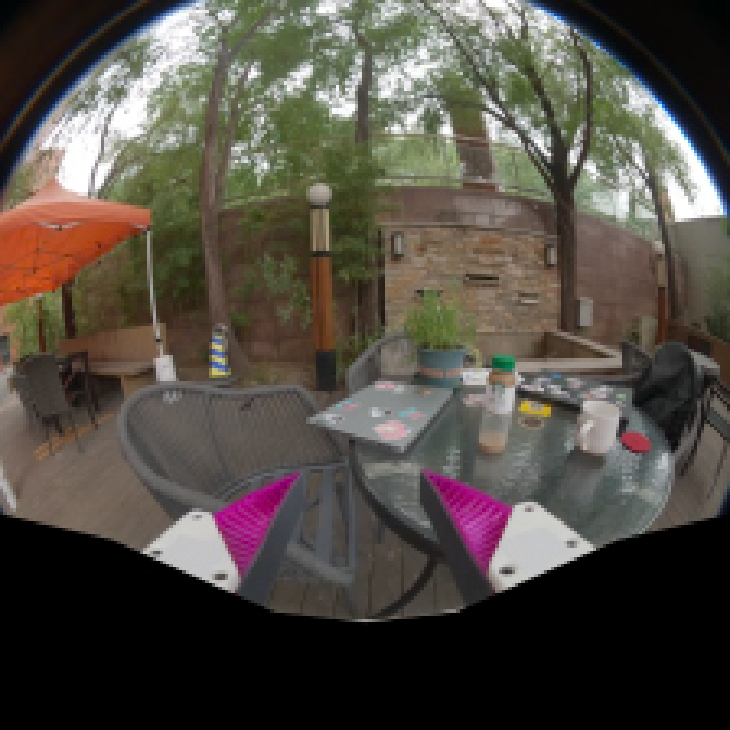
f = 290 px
> which is deeper the laptop at (395, 415) or the spot at (575, 496)
(a) the laptop at (395, 415)
(b) the spot at (575, 496)
a
> I need the actual distance from the stone wall at (457, 262) to the white cup at (601, 425), not the on-screen one.
(a) 1.32 metres
(b) 3.31 metres
(c) 2.09 metres
b
> Compute the depth of the green cap at (503, 363) in camera coordinates.
(a) 0.42 metres
(b) 0.22 metres
(c) 0.82 metres
a
